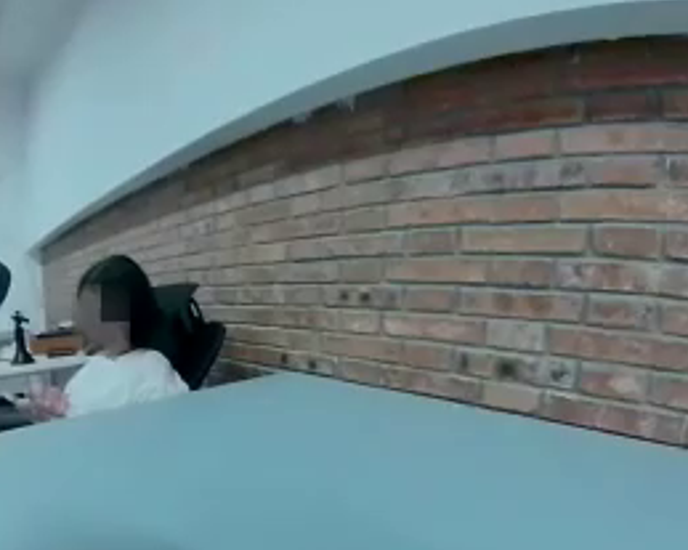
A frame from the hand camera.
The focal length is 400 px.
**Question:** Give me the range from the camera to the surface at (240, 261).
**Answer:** 1250 mm.

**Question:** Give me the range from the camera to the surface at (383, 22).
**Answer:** 774 mm.

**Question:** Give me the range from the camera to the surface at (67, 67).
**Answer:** 2305 mm.

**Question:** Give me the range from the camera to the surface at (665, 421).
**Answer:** 524 mm.

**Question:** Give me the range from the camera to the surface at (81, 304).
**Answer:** 966 mm.

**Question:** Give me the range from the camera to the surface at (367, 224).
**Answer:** 942 mm.

